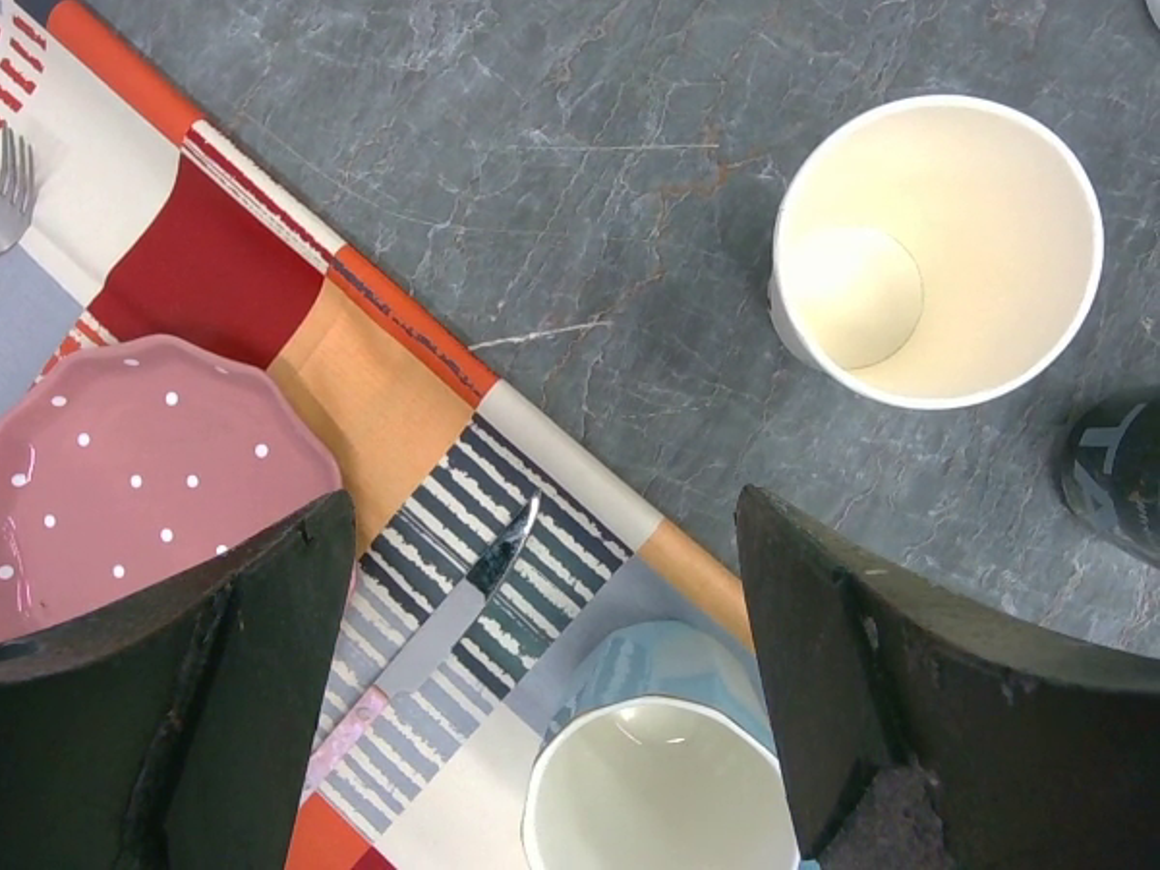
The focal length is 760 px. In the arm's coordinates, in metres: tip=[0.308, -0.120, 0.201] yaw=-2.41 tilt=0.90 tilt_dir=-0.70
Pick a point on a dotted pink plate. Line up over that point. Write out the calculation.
Dotted pink plate: at (151, 453)
Spot straight below the gripper: (627, 453)
Offset right in the image ≈ -0.224 m
Offset up in the image ≈ 0.001 m
Image right, in the arm's axes = (cos(yaw), sin(yaw)) = (cos(-2.41), sin(-2.41)) = (-0.744, -0.668)
Image up, in the arm's axes = (-sin(yaw), cos(yaw)) = (0.668, -0.744)
Move = offset right × image right + offset up × image up = -0.224 × (-0.744, -0.668) + 0.001 × (0.668, -0.744) = (0.167, 0.149) m
Target = tip + move = (0.308, -0.120) + (0.167, 0.149) = (0.475, 0.029) m
Length of the move = √(0.167² + 0.149²) = 0.224 m
Already lined up (within 0.02 m)? 0.224 ≥ 0.02, so no
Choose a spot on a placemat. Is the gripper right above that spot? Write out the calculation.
Placemat: at (161, 232)
Spot straight below the gripper: (627, 453)
Offset right in the image ≈ -0.222 m
Offset up in the image ≈ 0.106 m
Image right, in the arm's axes = (cos(yaw), sin(yaw)) = (cos(-2.41), sin(-2.41)) = (-0.744, -0.668)
Image up, in the arm's axes = (-sin(yaw), cos(yaw)) = (0.668, -0.744)
Move = offset right × image right + offset up × image up = -0.222 × (-0.744, -0.668) + 0.106 × (0.668, -0.744) = (0.236, 0.069) m
Target = tip + move = (0.308, -0.120) + (0.236, 0.069) = (0.544, -0.051) m
Length of the move = √(0.236² + 0.069²) = 0.246 m
Lined up (within 0.02 m)? 0.246 ≥ 0.02, so no
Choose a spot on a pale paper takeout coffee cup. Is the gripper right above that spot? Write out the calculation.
Pale paper takeout coffee cup: at (938, 236)
Spot straight below the gripper: (627, 453)
Offset right in the image ≈ 0.120 m
Offset up in the image ≈ 0.083 m
Image right, in the arm's axes = (cos(yaw), sin(yaw)) = (cos(-2.41), sin(-2.41)) = (-0.744, -0.668)
Image up, in the arm's axes = (-sin(yaw), cos(yaw)) = (0.668, -0.744)
Move = offset right × image right + offset up × image up = 0.120 × (-0.744, -0.668) + 0.083 × (0.668, -0.744) = (-0.034, -0.142) m
Target = tip + move = (0.308, -0.120) + (-0.034, -0.142) = (0.274, -0.262) m
Length of the move = √((-0.034)² + (-0.142)²) = 0.146 m
Lined up (within 0.02 m)? 0.146 ≥ 0.02, so no
